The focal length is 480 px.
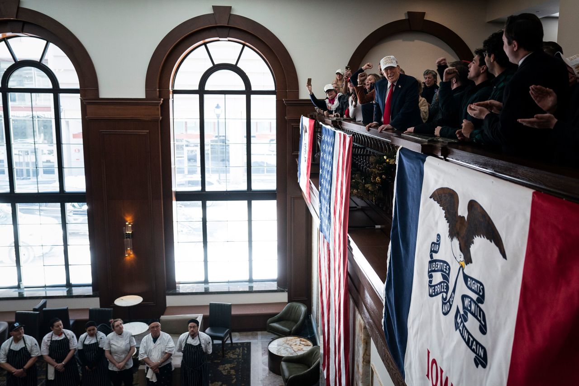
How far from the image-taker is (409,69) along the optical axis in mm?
10469

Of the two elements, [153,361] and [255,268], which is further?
[255,268]

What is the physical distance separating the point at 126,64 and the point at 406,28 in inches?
234

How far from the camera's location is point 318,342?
9758 mm

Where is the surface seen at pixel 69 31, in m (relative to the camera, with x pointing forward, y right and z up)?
(9.90, -4.50, 3.31)

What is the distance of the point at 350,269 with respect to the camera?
4621 mm

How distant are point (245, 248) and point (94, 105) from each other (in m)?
4.60

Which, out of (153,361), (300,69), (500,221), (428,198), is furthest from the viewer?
(300,69)

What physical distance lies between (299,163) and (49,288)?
6.62 meters

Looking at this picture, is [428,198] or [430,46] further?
[430,46]

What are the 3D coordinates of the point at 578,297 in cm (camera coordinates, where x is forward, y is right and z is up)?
(135, 81, -29)

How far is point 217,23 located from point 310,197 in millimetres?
4653

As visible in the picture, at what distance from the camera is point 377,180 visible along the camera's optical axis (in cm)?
496

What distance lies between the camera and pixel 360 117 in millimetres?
5586

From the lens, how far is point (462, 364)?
2061 millimetres

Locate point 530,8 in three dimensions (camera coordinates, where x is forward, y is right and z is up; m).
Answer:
(8.53, 4.25, 3.25)

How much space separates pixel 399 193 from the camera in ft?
9.84

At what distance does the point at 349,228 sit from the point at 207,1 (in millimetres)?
7042

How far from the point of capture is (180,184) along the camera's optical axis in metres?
11.2

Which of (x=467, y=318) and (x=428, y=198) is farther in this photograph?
(x=428, y=198)

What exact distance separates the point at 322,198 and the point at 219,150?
592 cm

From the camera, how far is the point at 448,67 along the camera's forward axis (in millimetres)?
3883

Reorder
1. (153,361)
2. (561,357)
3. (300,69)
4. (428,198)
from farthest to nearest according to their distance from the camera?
(300,69) → (153,361) → (428,198) → (561,357)
